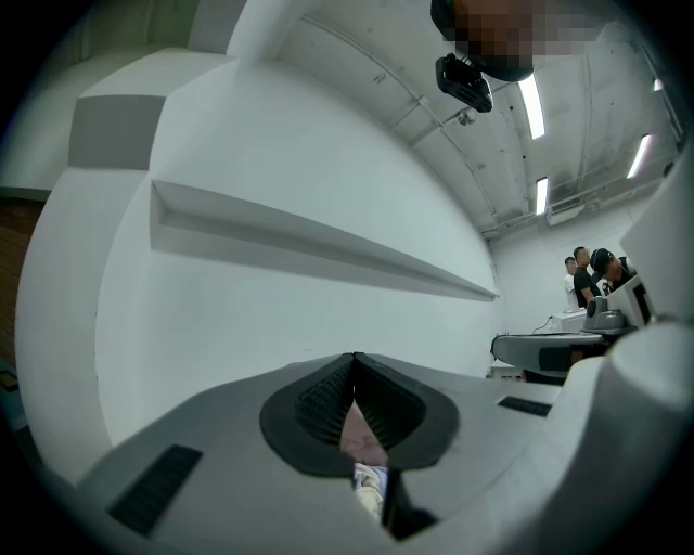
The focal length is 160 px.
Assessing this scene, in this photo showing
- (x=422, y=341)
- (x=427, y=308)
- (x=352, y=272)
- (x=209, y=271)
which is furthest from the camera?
(x=427, y=308)

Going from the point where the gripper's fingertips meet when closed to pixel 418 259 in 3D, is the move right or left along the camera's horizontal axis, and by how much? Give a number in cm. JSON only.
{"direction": "right", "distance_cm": 38.9}

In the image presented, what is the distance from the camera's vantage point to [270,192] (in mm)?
457

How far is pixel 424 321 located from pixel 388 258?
556 mm

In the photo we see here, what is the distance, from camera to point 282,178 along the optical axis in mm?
493

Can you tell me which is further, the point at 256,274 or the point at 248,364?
the point at 256,274

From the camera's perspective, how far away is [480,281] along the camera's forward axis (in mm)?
1946

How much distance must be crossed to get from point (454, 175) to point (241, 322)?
2.901 meters

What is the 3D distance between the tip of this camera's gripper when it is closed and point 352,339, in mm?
629

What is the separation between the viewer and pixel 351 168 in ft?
2.451

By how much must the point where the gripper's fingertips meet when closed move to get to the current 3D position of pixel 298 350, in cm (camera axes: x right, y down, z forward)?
(-19.0, 21.8, 43.7)

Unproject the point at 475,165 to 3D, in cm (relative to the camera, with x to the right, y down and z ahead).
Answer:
(193.8, -170.0, 186.3)

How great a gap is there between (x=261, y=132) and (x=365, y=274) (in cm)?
79.3

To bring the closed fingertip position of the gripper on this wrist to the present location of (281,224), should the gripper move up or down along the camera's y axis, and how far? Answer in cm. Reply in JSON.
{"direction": "up", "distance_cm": 23.5}

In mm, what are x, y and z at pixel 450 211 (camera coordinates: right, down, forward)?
(1240, -783, 1752)

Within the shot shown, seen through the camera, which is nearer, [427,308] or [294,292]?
[294,292]

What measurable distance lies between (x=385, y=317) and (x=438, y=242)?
777 millimetres

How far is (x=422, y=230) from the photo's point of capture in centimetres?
104.2

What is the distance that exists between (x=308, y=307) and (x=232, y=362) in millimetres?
325

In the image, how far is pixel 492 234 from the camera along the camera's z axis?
10.953ft

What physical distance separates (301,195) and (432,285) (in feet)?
3.863

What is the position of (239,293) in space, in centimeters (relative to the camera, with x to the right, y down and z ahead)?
(-36.1, 5.8, 47.7)

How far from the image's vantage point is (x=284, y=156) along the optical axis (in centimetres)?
52.0

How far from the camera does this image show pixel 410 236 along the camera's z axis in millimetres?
903

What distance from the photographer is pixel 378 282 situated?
0.884 metres

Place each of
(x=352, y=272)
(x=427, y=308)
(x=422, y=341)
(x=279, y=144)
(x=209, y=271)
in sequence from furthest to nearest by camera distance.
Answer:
(x=427, y=308) > (x=422, y=341) > (x=352, y=272) > (x=279, y=144) > (x=209, y=271)
